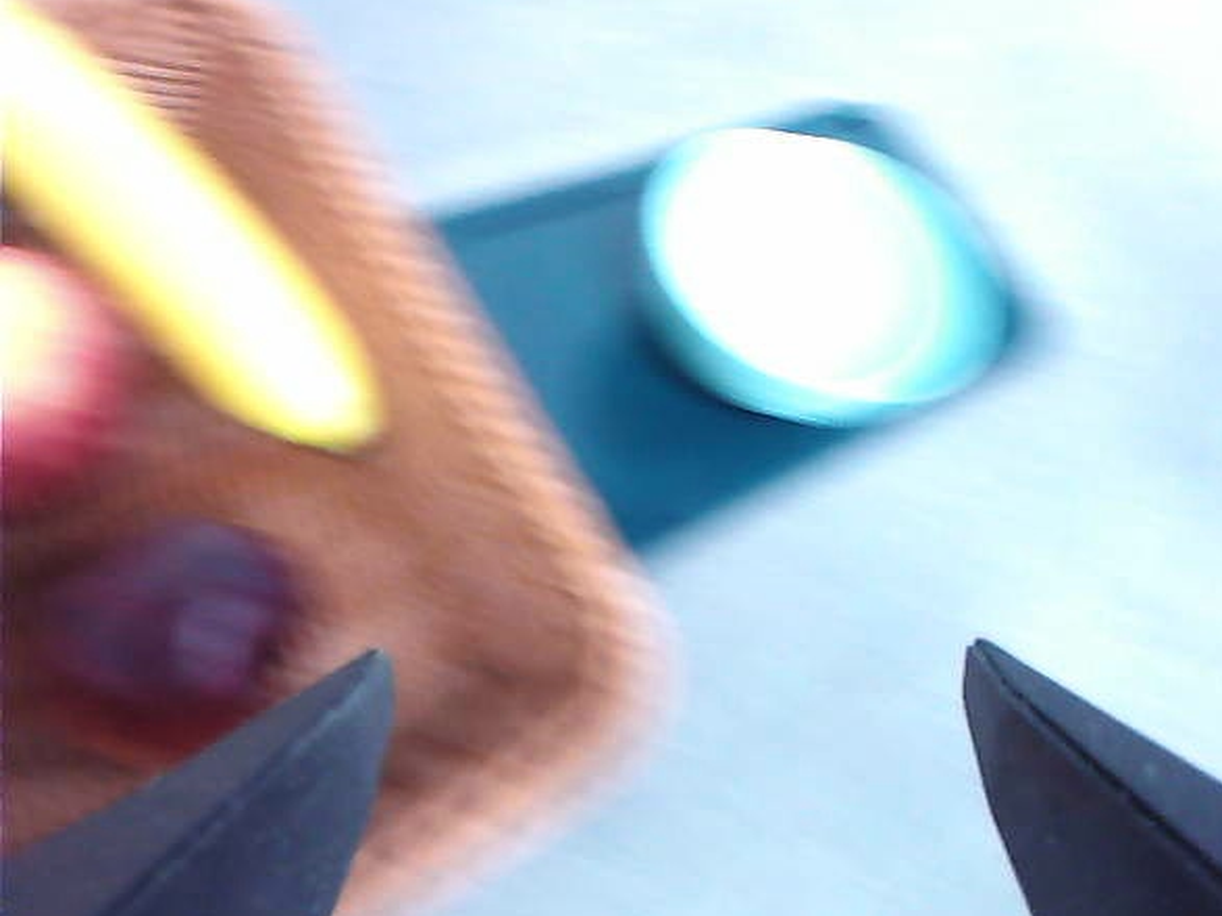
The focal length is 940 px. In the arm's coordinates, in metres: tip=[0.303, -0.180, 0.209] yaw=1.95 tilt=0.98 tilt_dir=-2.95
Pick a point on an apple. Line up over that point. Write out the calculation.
Apple: at (63, 340)
Going straight down, the gripper lands at: (512, 902)
Gap right in the image: about -0.132 m
Gap up in the image: about 0.110 m
Image right, in the arm's axes = (cos(yaw), sin(yaw)) = (cos(1.95), sin(1.95)) = (-0.370, 0.929)
Image up, in the arm's axes = (-sin(yaw), cos(yaw)) = (-0.929, -0.370)
Move = gap right * image right + gap up * image up = -0.132 * (-0.370, 0.929) + 0.110 * (-0.929, -0.370) = (-0.053, -0.163) m
Target = tip + move = (0.303, -0.180) + (-0.053, -0.163) = (0.250, -0.343) m
Distance to move = sqrt((-0.053)^2 + (-0.163)^2) = 0.171 m
Lined up before the move (within 0.02 m)? 0.171 >= 0.02, so no
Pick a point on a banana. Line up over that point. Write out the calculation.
Banana: at (117, 188)
Going straight down, the gripper lands at: (512, 902)
Gap right in the image: about -0.136 m
Gap up in the image: about 0.166 m
Image right, in the arm's axes = (cos(yaw), sin(yaw)) = (cos(1.95), sin(1.95)) = (-0.370, 0.929)
Image up, in the arm's axes = (-sin(yaw), cos(yaw)) = (-0.929, -0.370)
Move = gap right * image right + gap up * image up = -0.136 * (-0.370, 0.929) + 0.166 * (-0.929, -0.370) = (-0.104, -0.188) m
Target = tip + move = (0.303, -0.180) + (-0.104, -0.188) = (0.199, -0.368) m
Distance to move = sqrt((-0.104)^2 + (-0.188)^2) = 0.215 m
Lined up before the move (within 0.02 m)? 0.215 >= 0.02, so no
